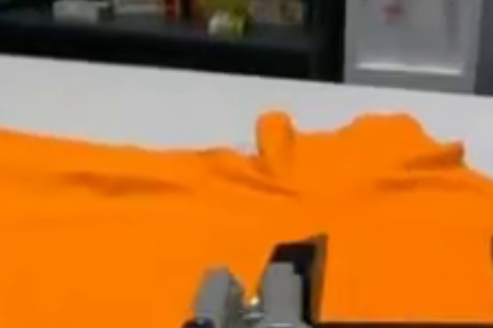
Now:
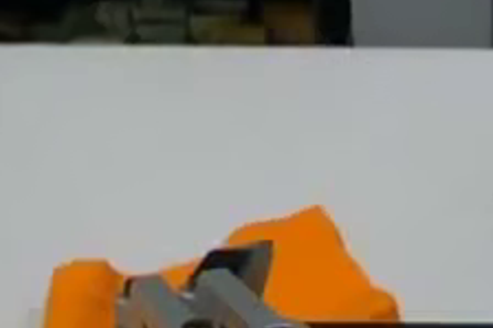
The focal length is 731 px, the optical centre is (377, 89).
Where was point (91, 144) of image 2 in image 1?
[176, 134]
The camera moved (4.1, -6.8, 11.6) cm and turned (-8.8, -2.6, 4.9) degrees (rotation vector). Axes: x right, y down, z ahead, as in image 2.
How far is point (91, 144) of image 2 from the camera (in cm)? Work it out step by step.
Match in image 1: (176, 134)
Lens distortion: small
Corrected for the turn = (176, 134) rotated by (8.8, 2.6, -4.9) degrees = (211, 37)
Disparity in x = 211 − 91 = 120 px
Pixels from centre = 211 − 377 = -166 px
Depth = (focal length × move right − pixels from centre × move ahead) / disparity = (731 × 4.1 − (-166) × 11.6) / 120 = (2997.1 − (-1925.6)) / 120 = 4922.7 / 120 = 41.0 cm
